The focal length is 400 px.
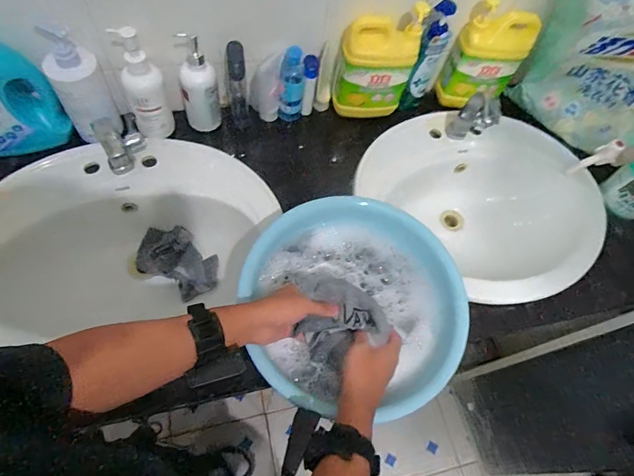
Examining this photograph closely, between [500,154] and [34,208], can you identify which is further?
[500,154]

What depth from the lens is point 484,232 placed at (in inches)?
37.35

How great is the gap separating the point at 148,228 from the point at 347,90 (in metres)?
0.493

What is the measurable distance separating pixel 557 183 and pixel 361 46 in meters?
0.524

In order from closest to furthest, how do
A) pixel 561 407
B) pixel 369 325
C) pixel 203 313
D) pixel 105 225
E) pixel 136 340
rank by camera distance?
1. pixel 136 340
2. pixel 203 313
3. pixel 369 325
4. pixel 105 225
5. pixel 561 407

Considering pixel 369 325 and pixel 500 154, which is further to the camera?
pixel 500 154

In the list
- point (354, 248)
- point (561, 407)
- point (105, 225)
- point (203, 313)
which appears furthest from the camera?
point (561, 407)

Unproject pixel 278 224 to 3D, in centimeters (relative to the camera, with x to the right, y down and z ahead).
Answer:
(-6.1, -2.1, 64.0)

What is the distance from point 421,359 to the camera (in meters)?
0.603

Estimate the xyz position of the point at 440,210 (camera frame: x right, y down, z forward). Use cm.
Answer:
(30.1, -6.6, 98.5)

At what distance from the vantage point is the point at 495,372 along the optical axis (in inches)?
47.59

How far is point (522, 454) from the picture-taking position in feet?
3.688

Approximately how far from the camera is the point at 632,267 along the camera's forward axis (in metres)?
0.927

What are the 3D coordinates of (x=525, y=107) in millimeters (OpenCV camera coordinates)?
(507, -318, 980)

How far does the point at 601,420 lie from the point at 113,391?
1083mm

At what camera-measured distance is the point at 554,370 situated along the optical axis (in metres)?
1.065

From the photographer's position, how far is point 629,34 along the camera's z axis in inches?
29.30

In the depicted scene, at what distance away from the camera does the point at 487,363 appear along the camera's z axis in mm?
1216

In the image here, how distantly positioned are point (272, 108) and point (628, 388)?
102.6 centimetres

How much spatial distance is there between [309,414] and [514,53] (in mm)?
802

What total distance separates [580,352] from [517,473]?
16.72 inches

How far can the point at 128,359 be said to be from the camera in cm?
43.2

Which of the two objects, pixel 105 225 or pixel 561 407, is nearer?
pixel 105 225
